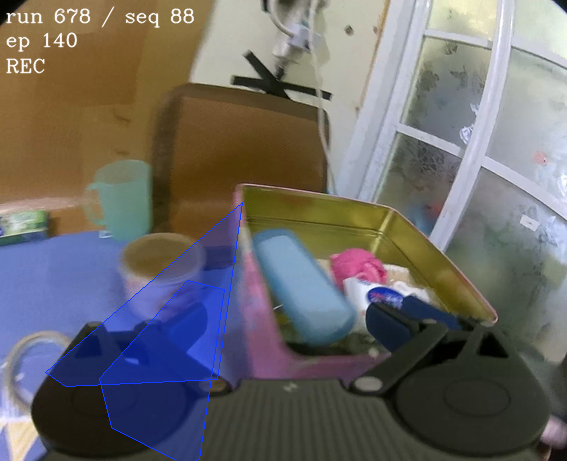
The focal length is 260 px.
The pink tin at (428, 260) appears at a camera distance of 38 cm.
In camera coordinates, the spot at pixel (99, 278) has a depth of 24 cm.
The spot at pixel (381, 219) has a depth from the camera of 49 cm.
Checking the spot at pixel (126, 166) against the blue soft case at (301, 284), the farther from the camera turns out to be the spot at pixel (126, 166).
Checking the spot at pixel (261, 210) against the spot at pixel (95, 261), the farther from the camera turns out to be the spot at pixel (261, 210).
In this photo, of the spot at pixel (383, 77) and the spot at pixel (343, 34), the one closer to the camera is the spot at pixel (343, 34).
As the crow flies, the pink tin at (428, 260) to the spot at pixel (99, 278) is 46 cm.
